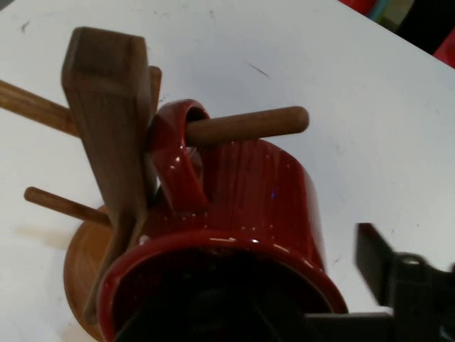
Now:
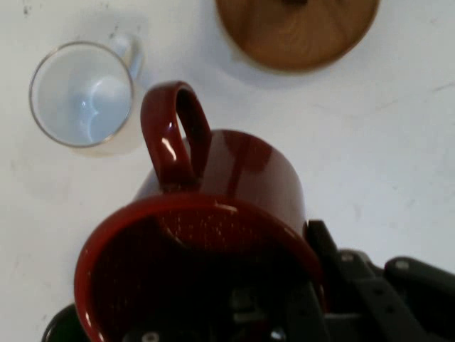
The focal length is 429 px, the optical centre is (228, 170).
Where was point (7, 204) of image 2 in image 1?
out of view
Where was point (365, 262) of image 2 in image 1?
on the gripper
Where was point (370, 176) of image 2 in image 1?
out of view
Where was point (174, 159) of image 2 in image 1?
moved
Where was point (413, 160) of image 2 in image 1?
out of view
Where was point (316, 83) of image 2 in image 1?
out of view
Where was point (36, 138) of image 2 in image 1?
out of view
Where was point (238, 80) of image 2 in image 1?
out of view
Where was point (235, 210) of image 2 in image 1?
moved
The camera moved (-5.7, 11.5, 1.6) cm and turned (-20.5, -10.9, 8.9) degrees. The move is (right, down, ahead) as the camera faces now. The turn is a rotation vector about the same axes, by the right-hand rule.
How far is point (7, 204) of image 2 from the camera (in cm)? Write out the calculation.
Match in image 1: out of view, so can't triangulate
Estimated depth ≈ 43.6 cm
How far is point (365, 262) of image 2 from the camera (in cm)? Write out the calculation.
Match in image 1: it moves with the camera, so can't triangulate
Estimated depth ≈ 13.4 cm
